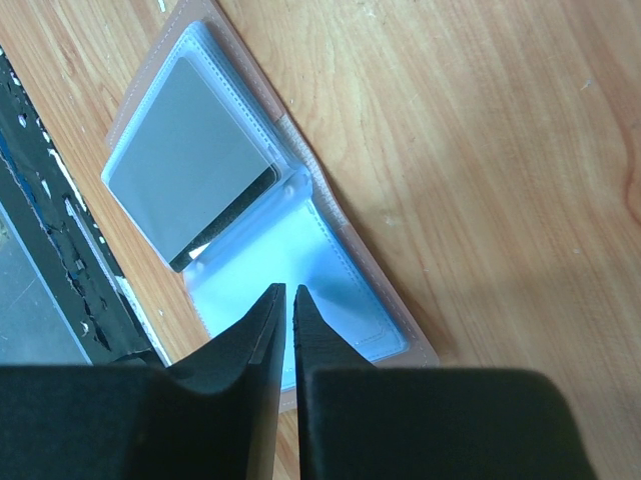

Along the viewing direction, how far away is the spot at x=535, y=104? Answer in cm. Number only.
10.6
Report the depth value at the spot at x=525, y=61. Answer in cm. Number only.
10.4
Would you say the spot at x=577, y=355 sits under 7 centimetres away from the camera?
No
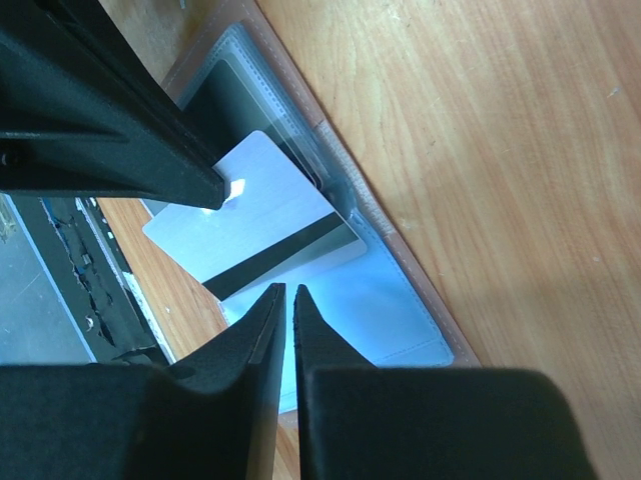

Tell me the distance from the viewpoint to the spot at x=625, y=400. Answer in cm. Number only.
12.2
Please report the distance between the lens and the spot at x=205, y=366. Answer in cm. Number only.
7.7
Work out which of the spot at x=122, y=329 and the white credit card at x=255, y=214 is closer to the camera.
white credit card at x=255, y=214
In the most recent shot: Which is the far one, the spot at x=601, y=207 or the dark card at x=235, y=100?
dark card at x=235, y=100
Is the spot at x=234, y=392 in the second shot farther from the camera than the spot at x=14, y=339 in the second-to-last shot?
No
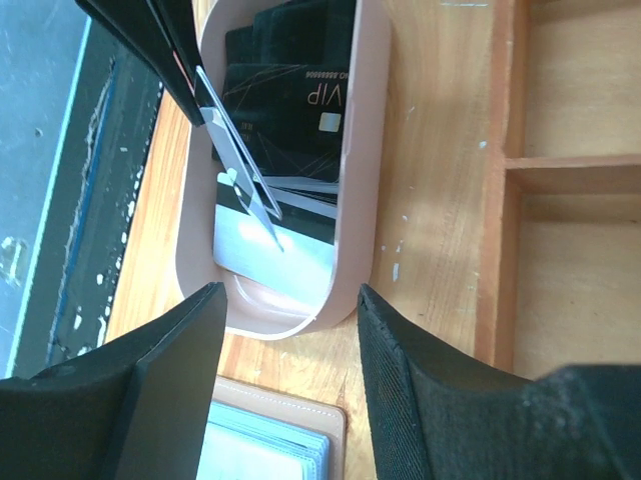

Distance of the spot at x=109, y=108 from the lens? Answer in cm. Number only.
34.9
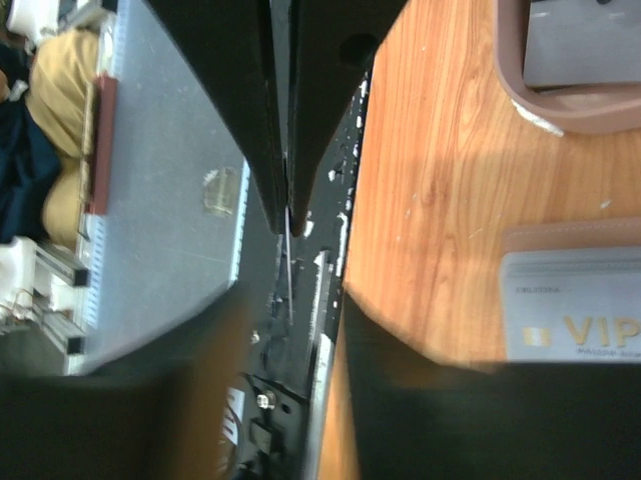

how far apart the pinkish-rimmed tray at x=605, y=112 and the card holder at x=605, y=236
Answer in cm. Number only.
5.4
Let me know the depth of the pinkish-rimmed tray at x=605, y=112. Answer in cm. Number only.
18.2
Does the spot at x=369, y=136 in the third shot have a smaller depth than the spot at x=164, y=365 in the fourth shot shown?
No
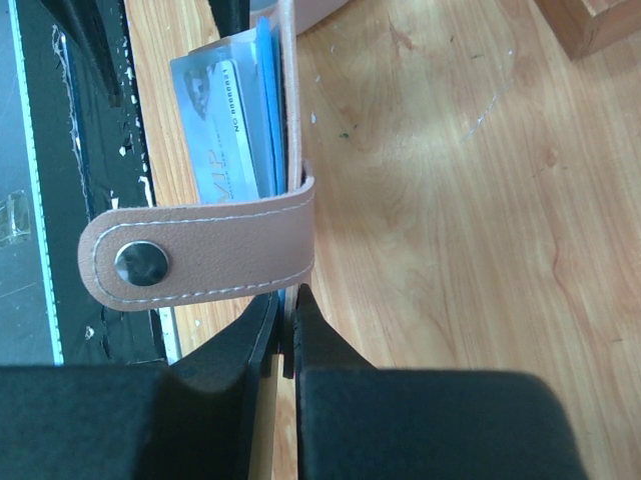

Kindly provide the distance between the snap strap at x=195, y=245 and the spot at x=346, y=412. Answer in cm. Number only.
6.0
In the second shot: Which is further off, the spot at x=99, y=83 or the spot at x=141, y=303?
spot at x=141, y=303
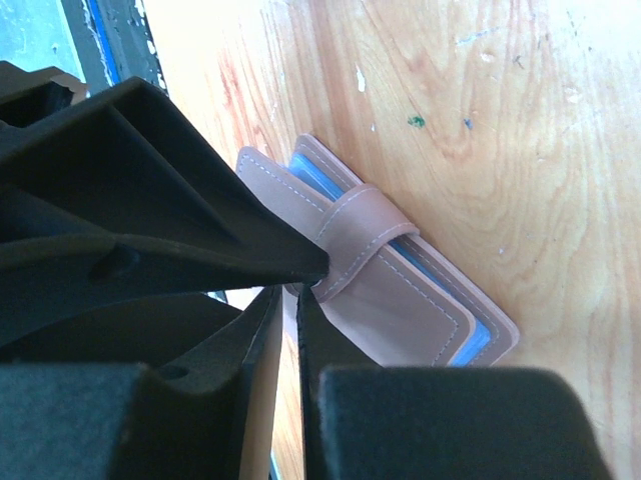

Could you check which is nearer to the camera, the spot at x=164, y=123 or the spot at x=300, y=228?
spot at x=164, y=123
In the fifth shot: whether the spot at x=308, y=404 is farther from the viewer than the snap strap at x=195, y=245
No
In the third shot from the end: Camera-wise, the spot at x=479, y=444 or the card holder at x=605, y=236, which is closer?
spot at x=479, y=444
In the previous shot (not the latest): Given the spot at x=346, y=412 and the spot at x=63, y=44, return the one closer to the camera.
spot at x=346, y=412
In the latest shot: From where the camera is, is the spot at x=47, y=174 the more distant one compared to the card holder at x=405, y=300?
No
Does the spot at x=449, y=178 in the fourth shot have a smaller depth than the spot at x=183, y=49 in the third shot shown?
No
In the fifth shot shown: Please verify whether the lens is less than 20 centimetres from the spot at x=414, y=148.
No
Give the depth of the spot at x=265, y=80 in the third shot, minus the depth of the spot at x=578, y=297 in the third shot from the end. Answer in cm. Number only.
3.7
